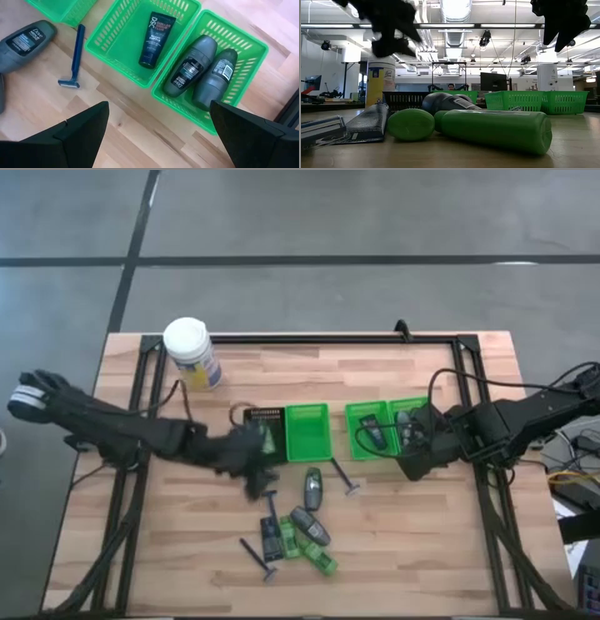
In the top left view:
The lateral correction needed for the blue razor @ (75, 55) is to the left.
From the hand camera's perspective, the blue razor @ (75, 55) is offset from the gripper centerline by 0.8cm up.
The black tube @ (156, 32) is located 18.2cm from the end effector's fingertips.
